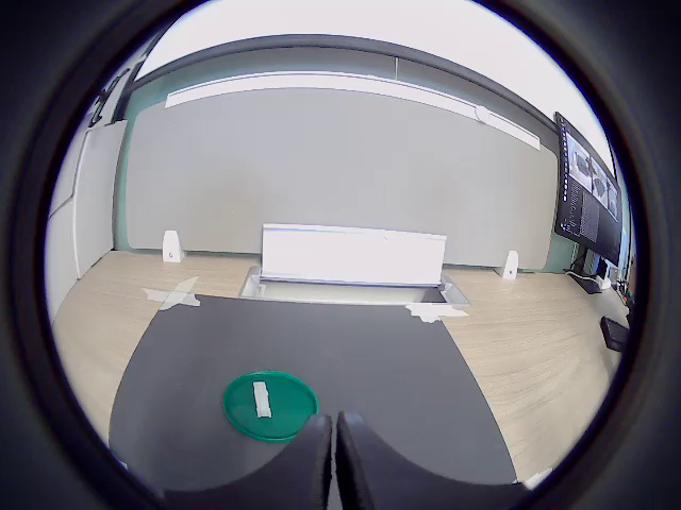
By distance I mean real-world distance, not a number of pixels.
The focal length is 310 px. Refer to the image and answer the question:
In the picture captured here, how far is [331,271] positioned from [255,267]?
0.422ft

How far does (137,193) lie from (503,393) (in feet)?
2.234

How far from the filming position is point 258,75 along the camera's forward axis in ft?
1.249

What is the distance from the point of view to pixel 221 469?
14.4 cm

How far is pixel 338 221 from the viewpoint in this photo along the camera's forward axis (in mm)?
496

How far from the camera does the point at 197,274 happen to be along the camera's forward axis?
44.6 centimetres

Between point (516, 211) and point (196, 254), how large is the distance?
2.143 feet

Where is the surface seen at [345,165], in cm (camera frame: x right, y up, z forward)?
(0.3, 15.6, 46.1)

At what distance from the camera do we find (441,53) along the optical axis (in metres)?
0.393

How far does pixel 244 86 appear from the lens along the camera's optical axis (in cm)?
38.4

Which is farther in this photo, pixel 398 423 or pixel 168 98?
pixel 168 98

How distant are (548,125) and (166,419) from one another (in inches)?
36.46

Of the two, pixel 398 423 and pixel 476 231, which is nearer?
pixel 398 423

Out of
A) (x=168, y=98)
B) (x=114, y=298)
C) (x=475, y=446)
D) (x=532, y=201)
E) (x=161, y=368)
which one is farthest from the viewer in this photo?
(x=532, y=201)

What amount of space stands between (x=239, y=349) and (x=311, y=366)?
3.18 inches

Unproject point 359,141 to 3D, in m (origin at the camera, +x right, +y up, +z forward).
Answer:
(0.025, 0.194, 0.446)

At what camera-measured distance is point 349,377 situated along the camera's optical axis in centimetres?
28.1

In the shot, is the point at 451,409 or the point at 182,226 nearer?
the point at 451,409

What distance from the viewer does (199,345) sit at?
28.9 cm

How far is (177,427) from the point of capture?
17.0 cm

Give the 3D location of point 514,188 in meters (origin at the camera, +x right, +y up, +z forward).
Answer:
(0.351, 0.154, 0.495)

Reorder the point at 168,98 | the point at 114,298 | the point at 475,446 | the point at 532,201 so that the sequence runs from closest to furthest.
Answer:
the point at 475,446, the point at 114,298, the point at 168,98, the point at 532,201

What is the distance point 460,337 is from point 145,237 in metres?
0.584
